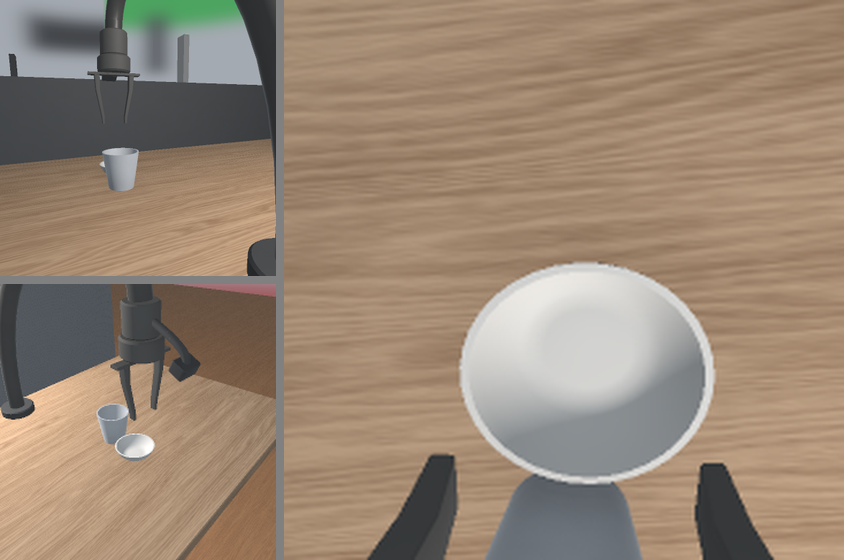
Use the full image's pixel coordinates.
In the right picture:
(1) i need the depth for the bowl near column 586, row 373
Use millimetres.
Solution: Approximately 275 mm.
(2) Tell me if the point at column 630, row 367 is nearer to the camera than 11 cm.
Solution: No.
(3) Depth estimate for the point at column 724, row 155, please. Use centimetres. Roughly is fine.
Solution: Approximately 25 cm.
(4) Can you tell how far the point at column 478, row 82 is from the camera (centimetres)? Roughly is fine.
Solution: Approximately 24 cm.
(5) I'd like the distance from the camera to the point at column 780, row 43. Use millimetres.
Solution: Approximately 231 mm.
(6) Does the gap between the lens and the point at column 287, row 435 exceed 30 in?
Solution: No.
